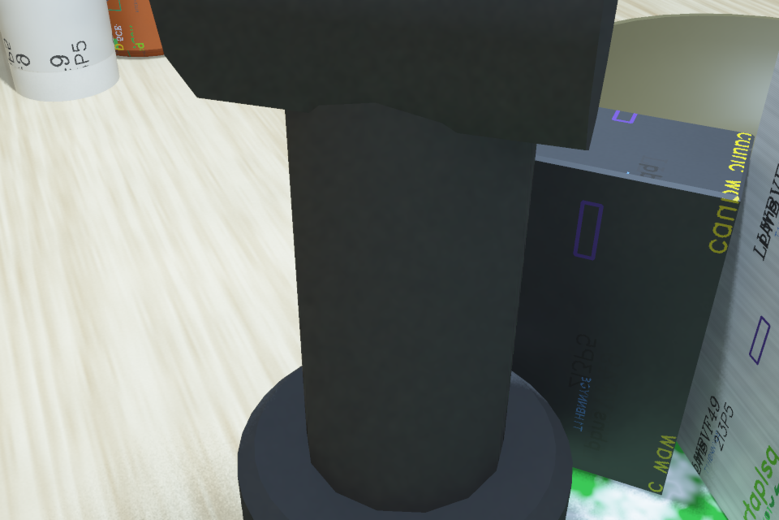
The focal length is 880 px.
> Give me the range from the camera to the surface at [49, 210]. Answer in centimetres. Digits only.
33.8
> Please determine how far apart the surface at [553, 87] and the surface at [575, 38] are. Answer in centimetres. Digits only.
0.8
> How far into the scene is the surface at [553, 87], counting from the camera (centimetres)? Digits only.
11.1
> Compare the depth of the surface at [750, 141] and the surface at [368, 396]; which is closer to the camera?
surface at [368, 396]
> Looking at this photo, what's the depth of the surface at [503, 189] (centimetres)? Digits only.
13.8
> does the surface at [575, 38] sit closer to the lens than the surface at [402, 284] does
yes
